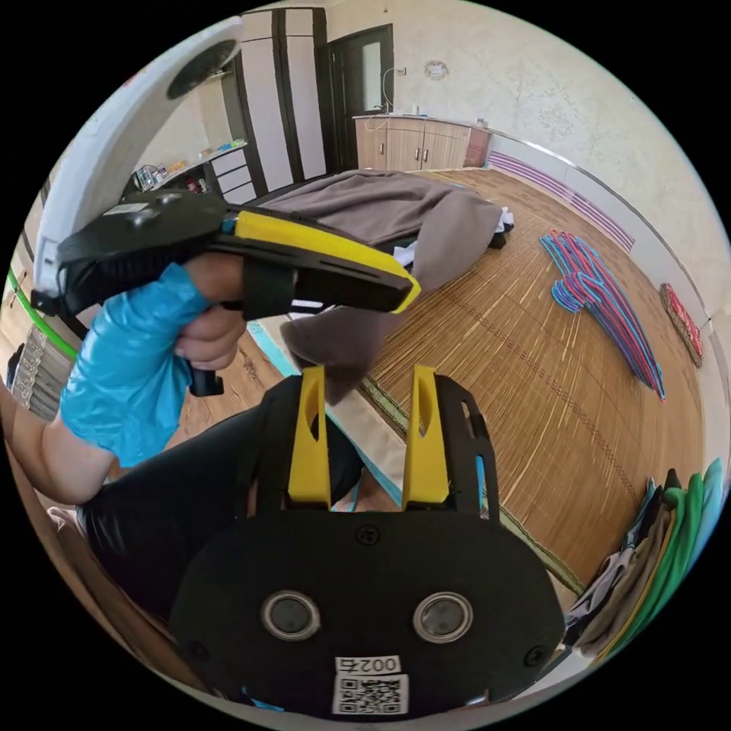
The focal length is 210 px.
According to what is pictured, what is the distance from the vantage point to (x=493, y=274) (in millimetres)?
380

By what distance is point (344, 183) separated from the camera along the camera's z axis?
22.48 inches

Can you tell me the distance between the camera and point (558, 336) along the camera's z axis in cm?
30.6

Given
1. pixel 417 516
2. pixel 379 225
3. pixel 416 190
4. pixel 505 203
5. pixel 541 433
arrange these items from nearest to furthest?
pixel 417 516 < pixel 541 433 < pixel 379 225 < pixel 416 190 < pixel 505 203

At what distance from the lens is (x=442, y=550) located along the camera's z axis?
40 millimetres

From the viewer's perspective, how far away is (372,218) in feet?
1.45

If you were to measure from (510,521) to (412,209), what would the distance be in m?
0.65

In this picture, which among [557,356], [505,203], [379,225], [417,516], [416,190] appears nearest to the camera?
[417,516]

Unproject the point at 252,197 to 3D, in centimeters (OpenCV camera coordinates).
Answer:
(-161.9, -237.5, 213.8)

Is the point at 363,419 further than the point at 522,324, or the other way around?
the point at 522,324

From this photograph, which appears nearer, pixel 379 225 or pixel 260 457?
pixel 260 457

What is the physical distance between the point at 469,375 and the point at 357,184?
2.417 ft

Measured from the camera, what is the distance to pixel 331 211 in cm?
44.7

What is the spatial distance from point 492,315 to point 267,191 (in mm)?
3484

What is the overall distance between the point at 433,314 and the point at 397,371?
0.12 m

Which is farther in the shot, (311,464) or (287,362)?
(287,362)

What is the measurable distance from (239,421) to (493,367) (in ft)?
1.19

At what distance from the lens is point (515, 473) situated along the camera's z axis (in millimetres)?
202

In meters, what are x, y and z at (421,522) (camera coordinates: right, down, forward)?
(0.014, 0.041, 0.046)

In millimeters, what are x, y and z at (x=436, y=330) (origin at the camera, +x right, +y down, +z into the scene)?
(100, -55, 302)

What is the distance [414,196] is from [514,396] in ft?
2.01

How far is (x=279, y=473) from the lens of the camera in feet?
0.21

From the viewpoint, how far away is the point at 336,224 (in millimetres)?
429
